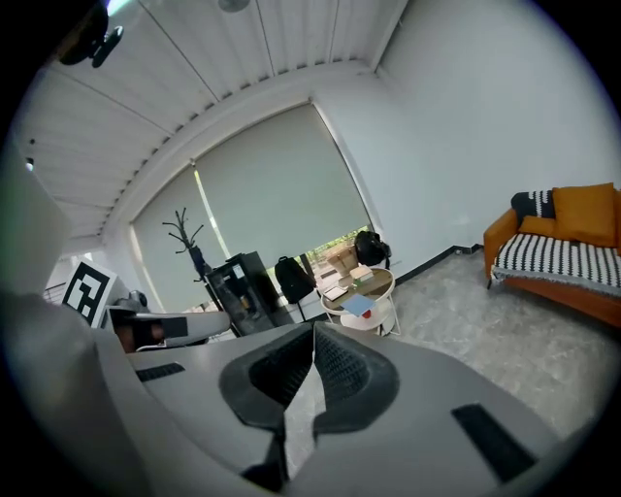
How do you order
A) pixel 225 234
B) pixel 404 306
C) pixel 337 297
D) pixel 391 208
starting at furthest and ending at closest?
pixel 225 234
pixel 391 208
pixel 404 306
pixel 337 297

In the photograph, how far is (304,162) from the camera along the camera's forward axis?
162.4 centimetres

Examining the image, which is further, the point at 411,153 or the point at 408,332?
the point at 411,153

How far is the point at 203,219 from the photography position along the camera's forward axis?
166.2 centimetres

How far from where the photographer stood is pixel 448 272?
1.34 metres

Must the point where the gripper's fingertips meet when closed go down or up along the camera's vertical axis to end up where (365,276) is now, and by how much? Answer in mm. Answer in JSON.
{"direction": "down", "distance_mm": 167}

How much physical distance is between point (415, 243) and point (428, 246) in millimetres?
211

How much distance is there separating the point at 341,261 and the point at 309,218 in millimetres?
622

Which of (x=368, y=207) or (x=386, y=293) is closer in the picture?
(x=386, y=293)

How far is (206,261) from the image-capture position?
173.0cm

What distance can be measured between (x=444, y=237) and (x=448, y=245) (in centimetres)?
14.0

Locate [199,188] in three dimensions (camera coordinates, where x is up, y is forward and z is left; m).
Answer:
(0.829, 1.605, 1.557)

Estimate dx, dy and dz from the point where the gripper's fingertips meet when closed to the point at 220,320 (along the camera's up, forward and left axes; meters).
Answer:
(-0.029, 0.037, 0.101)

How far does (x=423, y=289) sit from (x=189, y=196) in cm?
312.7

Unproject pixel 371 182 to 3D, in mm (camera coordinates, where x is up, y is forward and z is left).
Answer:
(742, 1461, -613)

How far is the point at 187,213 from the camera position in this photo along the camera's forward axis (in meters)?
1.64

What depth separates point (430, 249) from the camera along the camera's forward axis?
5.182 feet

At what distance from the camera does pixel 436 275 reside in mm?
1426

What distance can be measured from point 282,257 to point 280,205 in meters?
0.62

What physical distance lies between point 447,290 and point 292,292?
1.59m

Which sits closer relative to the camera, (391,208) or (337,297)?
(337,297)

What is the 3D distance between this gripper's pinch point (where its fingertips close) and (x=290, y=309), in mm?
1669

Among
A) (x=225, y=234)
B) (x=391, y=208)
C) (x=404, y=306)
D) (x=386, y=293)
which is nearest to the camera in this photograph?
(x=386, y=293)

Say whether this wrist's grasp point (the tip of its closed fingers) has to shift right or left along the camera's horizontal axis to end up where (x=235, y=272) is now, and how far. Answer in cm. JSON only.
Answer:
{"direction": "left", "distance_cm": 65.5}

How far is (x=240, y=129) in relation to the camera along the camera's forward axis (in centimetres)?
149.0

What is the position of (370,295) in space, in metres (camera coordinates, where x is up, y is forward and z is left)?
(-0.321, 0.978, -0.391)

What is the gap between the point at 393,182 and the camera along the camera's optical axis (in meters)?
1.46
